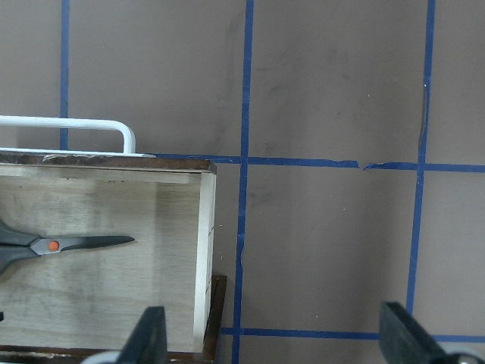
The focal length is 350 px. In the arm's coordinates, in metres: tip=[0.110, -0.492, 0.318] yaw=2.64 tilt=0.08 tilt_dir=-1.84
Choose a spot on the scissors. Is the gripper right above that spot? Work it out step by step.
Scissors: at (19, 246)
Going straight down, the gripper lands at: (258, 220)
Error right in the picture: about -0.235 m
Error up in the picture: about -0.004 m
Picture right, in the arm's axes = (cos(yaw), sin(yaw)) = (cos(2.64), sin(2.64)) = (-0.877, 0.481)
Picture up, in the arm's axes = (-sin(yaw), cos(yaw)) = (-0.481, -0.877)
Move = error right * picture right + error up * picture up = -0.235 * (-0.877, 0.481) + (-0.004) * (-0.481, -0.877) = (0.208, -0.110) m
New position = tip + move = (0.110, -0.492) + (0.208, -0.110) = (0.318, -0.602) m
Distance to move = sqrt(0.208^2 + (-0.110)^2) = 0.235 m
Lined up (within 0.02 m)? 0.235 >= 0.02, so no
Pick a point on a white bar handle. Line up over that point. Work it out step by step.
White bar handle: at (123, 130)
Going straight down, the gripper lands at: (258, 220)
Error right in the picture: about -0.122 m
Error up in the picture: about 0.104 m
Picture right, in the arm's axes = (cos(yaw), sin(yaw)) = (cos(2.64), sin(2.64)) = (-0.877, 0.481)
Picture up, in the arm's axes = (-sin(yaw), cos(yaw)) = (-0.481, -0.877)
Move = error right * picture right + error up * picture up = -0.122 * (-0.877, 0.481) + 0.104 * (-0.481, -0.877) = (0.057, -0.150) m
New position = tip + move = (0.110, -0.492) + (0.057, -0.150) = (0.167, -0.642) m
Distance to move = sqrt(0.057^2 + (-0.150)^2) = 0.160 m
Lined up to begin with (within 0.02 m)? 0.160 >= 0.02, so no
